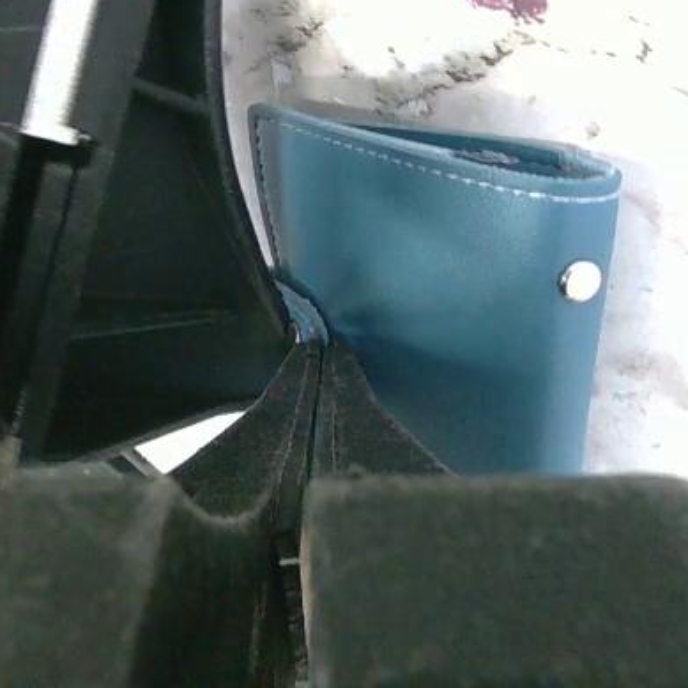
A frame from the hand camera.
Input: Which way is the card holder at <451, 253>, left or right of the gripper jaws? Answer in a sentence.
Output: The lateral correction needed for the card holder at <451, 253> is to the right.
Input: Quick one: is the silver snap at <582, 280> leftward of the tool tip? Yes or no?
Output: No.
